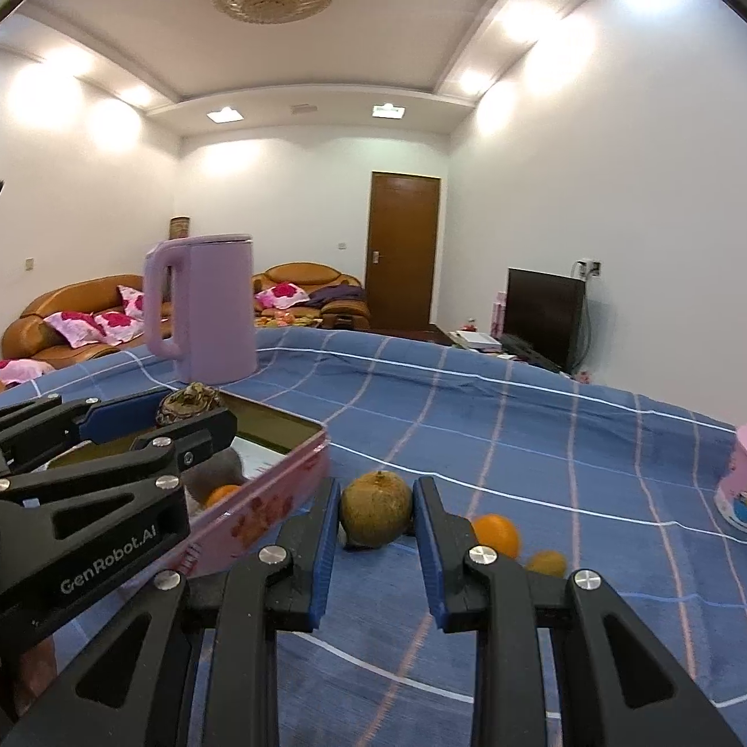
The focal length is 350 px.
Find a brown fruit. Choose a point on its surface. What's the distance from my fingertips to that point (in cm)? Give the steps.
Where the fingertips would meet: at (375, 492), depth: about 12.9 cm
Brown fruit: at (375, 508), depth: about 10.9 cm
Forward = object depth - fingertip depth = 10.9 - 12.9 = -2.0 cm
Right of the fingertips: about 0.0 cm
Down from the fingertips: about 0.0 cm
Total distance = sqrt(forward^2 + right^2 + down^2) = sqrt((-2.0)^2 + 0.0^2 + 0.0^2) = 2.0 cm
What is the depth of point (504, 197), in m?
2.31
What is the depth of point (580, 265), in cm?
145.4
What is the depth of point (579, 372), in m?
1.50
